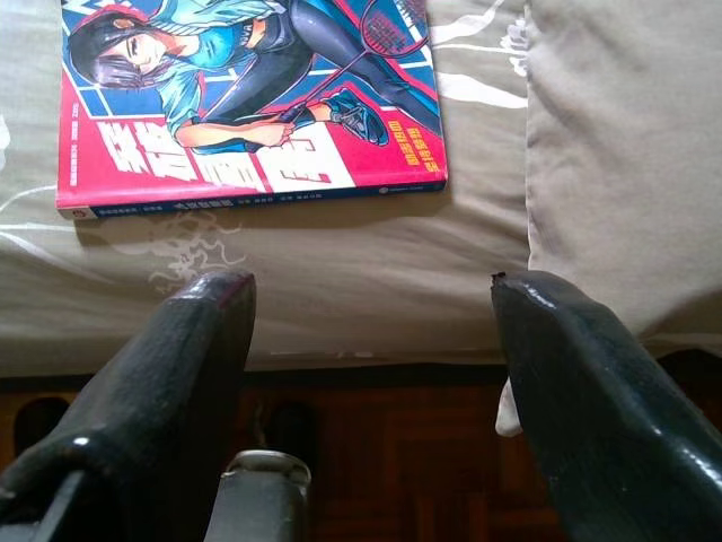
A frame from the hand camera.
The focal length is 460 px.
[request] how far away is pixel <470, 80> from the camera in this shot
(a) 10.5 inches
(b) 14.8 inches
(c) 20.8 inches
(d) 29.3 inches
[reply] a
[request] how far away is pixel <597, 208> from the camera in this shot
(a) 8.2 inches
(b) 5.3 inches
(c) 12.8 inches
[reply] a
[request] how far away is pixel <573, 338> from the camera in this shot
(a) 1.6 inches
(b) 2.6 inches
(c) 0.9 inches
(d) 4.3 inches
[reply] b
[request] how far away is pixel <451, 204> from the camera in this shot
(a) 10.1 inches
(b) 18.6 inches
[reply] a
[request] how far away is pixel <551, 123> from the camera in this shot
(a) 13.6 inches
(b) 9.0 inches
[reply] b
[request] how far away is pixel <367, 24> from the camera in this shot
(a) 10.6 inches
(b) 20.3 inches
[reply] a
